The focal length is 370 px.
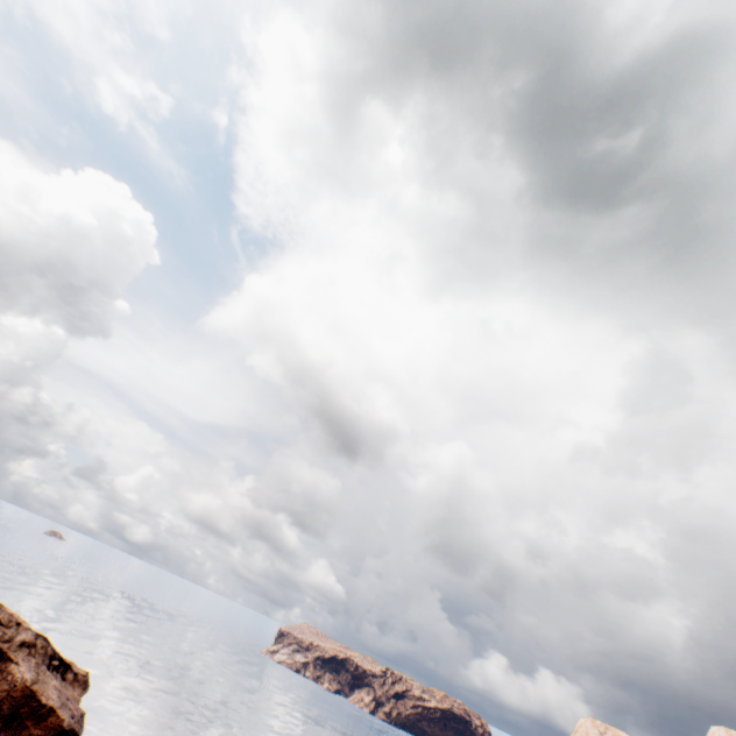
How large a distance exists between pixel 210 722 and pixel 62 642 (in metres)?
34.0

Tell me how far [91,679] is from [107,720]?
14.6m

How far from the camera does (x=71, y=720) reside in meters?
46.5

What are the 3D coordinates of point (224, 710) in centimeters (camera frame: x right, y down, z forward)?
(-2997, 7096, 7788)

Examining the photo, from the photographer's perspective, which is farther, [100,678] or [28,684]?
[100,678]

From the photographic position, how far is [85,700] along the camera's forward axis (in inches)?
2231

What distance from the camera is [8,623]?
4822cm

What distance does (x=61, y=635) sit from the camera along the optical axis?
255ft

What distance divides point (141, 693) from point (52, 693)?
2798cm

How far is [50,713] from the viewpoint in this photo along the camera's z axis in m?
44.7

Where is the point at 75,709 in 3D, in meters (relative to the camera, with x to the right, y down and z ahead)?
(-39.34, 45.67, 50.33)

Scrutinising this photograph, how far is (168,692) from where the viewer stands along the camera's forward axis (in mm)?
74098

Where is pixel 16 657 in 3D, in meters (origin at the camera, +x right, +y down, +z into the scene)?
(-43.29, 35.48, 46.17)

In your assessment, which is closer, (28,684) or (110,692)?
(28,684)

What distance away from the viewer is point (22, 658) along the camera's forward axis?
4661 cm

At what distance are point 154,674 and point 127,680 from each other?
433 inches

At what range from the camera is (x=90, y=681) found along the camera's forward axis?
208 feet

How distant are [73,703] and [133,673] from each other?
29.2 meters

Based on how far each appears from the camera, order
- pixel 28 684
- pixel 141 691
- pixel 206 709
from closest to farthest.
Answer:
1. pixel 28 684
2. pixel 141 691
3. pixel 206 709

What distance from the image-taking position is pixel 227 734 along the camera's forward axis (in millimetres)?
67711

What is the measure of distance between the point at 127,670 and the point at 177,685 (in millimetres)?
11276

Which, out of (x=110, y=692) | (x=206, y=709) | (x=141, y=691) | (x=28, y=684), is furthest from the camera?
(x=206, y=709)
